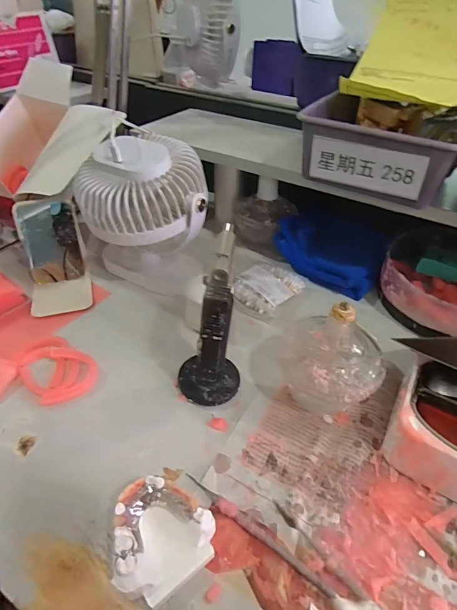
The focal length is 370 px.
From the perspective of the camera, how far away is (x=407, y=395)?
0.306 m

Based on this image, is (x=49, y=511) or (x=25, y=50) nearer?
(x=49, y=511)

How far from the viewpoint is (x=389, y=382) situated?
0.374 m

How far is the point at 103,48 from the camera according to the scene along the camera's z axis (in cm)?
56.3

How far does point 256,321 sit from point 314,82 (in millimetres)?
378

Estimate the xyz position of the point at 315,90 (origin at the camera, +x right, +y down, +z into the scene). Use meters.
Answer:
(0.130, -0.321, 0.552)

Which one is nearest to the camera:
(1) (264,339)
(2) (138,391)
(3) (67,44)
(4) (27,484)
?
(4) (27,484)

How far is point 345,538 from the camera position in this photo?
0.268m

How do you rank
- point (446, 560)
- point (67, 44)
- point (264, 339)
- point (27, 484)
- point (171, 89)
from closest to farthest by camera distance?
point (446, 560) < point (27, 484) < point (264, 339) < point (171, 89) < point (67, 44)

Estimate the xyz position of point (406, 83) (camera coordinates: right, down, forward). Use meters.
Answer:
(0.198, -0.246, 0.411)

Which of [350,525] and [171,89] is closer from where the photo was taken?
[350,525]

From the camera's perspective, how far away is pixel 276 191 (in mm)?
525

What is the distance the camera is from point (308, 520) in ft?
0.911

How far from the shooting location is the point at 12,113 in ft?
1.818

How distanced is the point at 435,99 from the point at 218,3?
46.4cm

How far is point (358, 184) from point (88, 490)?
14.98 inches

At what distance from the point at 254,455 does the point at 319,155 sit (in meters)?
0.308

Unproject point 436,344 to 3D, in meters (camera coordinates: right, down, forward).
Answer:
(0.224, 0.042, 0.399)

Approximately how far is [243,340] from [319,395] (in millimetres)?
126

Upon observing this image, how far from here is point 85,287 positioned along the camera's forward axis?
0.477 m

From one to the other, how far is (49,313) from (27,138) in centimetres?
31.8

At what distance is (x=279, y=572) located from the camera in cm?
25.3

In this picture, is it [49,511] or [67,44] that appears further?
[67,44]
